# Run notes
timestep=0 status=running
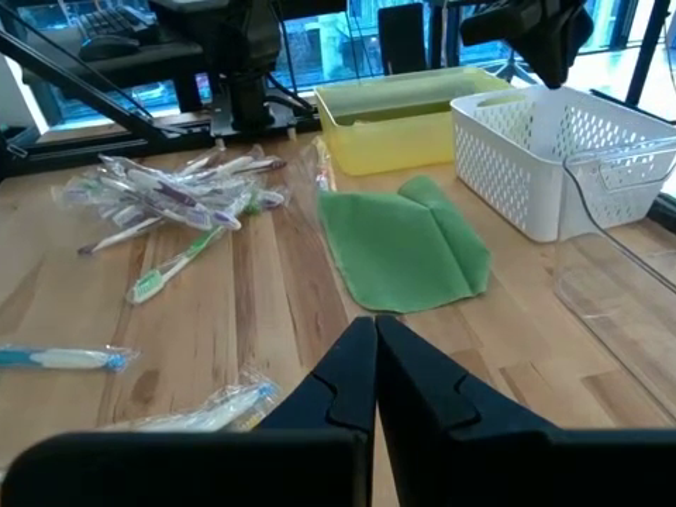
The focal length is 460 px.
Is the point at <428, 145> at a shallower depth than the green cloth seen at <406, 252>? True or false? False
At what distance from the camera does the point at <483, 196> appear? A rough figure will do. Approx. 48 cm
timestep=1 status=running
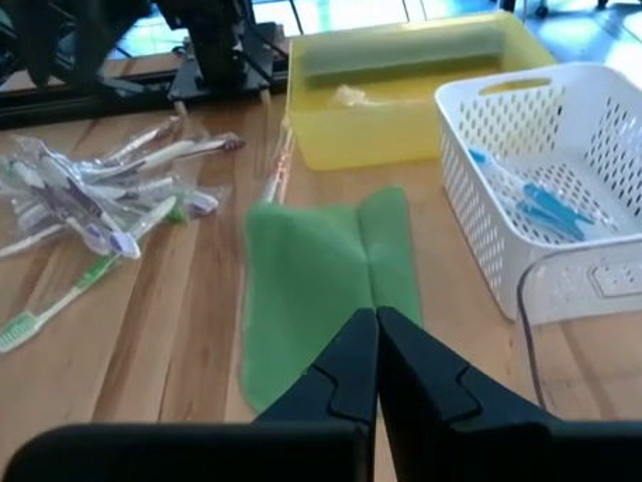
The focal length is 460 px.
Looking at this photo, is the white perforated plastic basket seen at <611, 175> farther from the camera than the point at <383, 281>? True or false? True
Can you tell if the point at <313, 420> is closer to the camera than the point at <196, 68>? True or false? True
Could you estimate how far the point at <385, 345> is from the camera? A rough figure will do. Approx. 8 cm
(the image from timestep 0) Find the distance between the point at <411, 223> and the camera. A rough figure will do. Approx. 42 cm
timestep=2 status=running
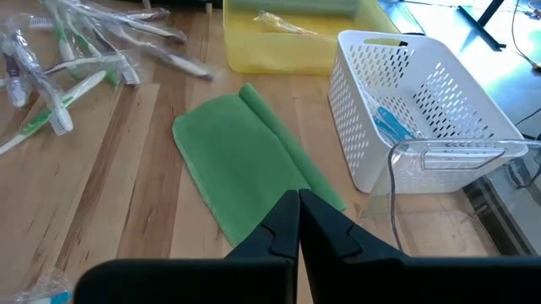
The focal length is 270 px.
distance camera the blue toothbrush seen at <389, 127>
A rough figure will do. Approx. 34 cm
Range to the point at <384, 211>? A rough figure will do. Approx. 28 cm
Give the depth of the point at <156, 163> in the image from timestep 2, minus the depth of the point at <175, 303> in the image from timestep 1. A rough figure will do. -7 cm
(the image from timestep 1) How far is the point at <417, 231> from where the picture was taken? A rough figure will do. Approx. 37 cm
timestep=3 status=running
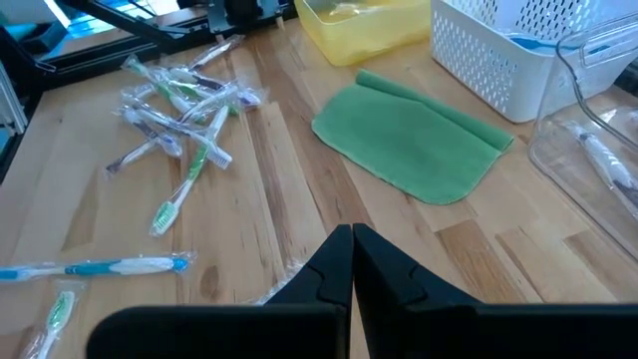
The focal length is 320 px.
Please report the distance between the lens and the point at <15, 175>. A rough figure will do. Approx. 40 cm
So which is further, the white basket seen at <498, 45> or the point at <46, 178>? The point at <46, 178>
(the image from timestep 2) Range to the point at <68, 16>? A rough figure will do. Approx. 39 cm
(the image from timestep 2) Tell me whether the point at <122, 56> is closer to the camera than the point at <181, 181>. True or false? False
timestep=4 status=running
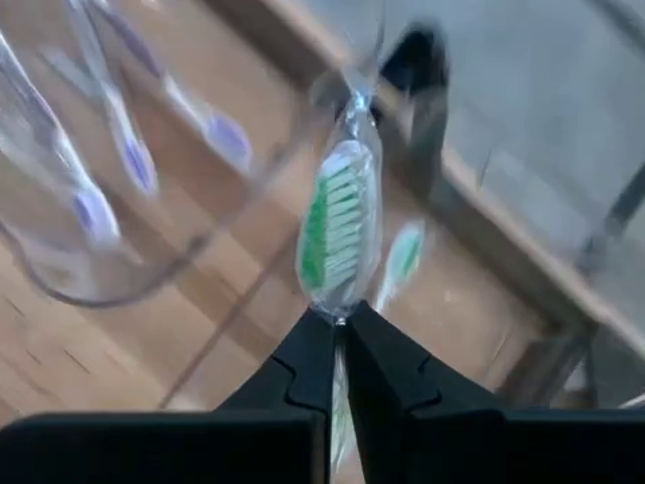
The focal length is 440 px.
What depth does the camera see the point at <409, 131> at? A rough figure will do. Approx. 25 cm
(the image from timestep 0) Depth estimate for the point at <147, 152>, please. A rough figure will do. Approx. 66 cm
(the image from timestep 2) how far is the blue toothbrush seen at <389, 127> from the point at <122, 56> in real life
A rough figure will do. Approx. 35 cm
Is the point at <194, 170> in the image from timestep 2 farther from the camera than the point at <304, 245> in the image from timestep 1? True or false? False
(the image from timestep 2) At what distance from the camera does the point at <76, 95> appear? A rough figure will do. Approx. 31 cm
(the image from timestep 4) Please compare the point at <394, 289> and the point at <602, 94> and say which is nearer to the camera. The point at <394, 289>
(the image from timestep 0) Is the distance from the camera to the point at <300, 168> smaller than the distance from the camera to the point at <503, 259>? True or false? False
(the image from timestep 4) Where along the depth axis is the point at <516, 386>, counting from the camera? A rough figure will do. Approx. 27 cm
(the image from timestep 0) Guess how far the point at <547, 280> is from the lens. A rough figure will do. Approx. 38 cm
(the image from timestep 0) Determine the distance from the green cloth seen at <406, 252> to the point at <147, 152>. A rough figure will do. Approx. 44 cm
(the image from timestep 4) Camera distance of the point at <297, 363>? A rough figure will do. Approx. 7 cm
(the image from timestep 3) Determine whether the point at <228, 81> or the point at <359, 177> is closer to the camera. The point at <359, 177>
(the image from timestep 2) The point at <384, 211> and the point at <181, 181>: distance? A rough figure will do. Approx. 21 cm
